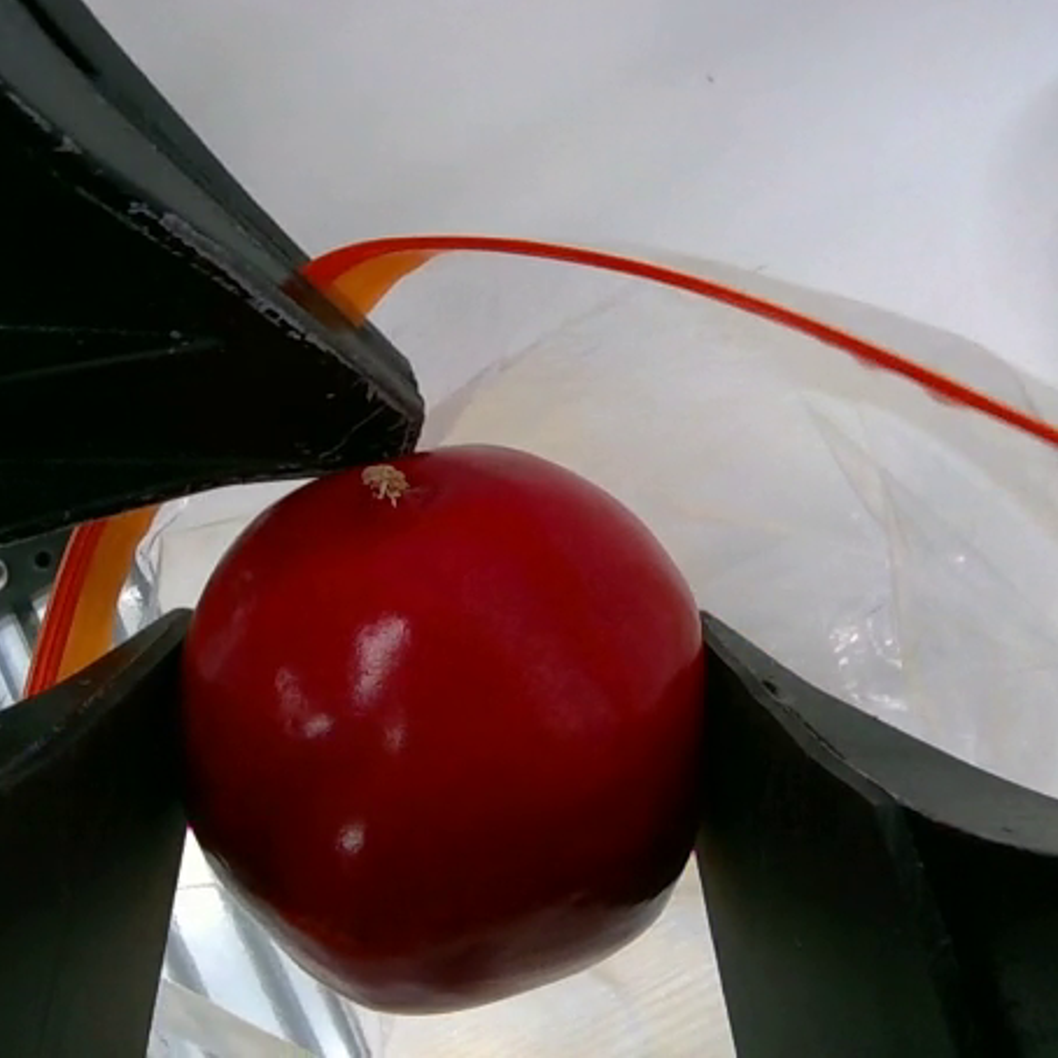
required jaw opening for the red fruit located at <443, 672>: 6.3 cm
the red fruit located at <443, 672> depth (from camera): 9.9 cm
